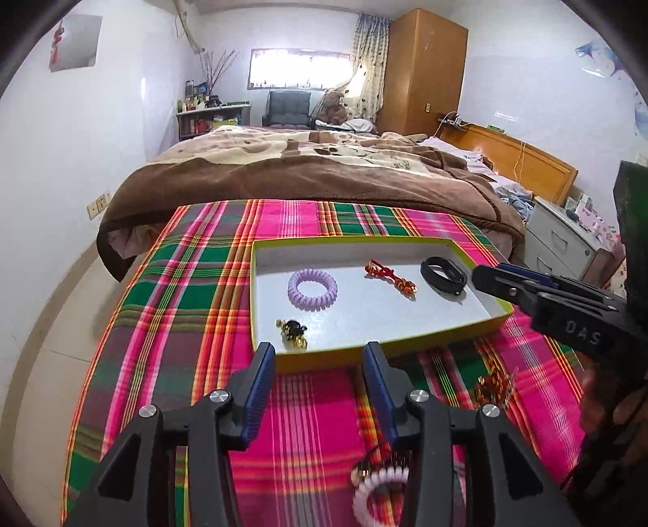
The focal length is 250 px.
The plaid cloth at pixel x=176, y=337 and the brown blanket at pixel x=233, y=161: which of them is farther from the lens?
Farther: the brown blanket

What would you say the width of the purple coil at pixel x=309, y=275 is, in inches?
roughly 2.0 inches

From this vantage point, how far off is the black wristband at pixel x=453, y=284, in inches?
It's about 10.7 inches away.

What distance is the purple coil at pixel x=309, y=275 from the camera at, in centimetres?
It's roughly 27.4 centimetres from the lens.

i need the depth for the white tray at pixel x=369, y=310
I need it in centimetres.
It's 25.0 centimetres away.

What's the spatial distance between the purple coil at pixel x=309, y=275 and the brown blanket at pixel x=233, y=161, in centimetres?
Estimated: 68.9 centimetres.

